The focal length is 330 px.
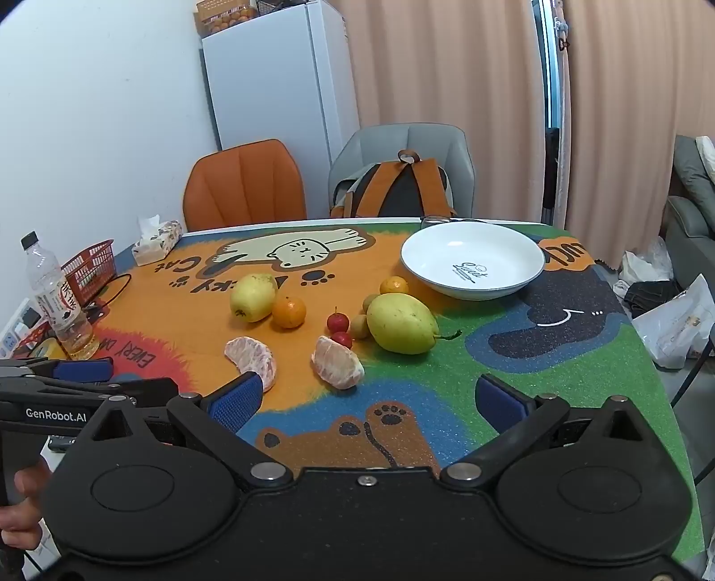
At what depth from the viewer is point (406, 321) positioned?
1.063 ft

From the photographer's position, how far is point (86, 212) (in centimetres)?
69.5

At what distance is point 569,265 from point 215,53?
4.744 ft

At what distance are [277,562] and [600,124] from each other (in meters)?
1.902

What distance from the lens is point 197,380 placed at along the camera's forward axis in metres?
0.353

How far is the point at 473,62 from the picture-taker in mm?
1255

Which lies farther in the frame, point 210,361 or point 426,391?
point 210,361

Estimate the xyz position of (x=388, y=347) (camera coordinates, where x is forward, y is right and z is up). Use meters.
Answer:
(0.343, 0.022, -0.055)

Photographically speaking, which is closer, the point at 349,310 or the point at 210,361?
the point at 210,361

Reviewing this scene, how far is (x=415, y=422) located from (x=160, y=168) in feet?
3.913

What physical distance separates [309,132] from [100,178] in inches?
31.16

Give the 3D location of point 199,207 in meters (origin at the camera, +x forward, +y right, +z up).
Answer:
(1.123, -0.638, 0.332)

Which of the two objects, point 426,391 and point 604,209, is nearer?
point 426,391

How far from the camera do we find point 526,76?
122.2 centimetres

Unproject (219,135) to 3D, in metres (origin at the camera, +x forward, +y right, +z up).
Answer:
(1.256, -0.659, 0.711)

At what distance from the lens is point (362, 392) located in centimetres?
32.0

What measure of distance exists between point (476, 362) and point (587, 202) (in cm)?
166.5

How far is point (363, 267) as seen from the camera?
0.526 metres

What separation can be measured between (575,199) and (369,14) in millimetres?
1430

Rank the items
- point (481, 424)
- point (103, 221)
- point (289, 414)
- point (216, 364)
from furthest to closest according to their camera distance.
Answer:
point (103, 221)
point (216, 364)
point (289, 414)
point (481, 424)

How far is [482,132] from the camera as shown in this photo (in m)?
1.448

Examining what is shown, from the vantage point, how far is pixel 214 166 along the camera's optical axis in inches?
45.25

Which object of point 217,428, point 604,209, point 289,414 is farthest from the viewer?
point 604,209
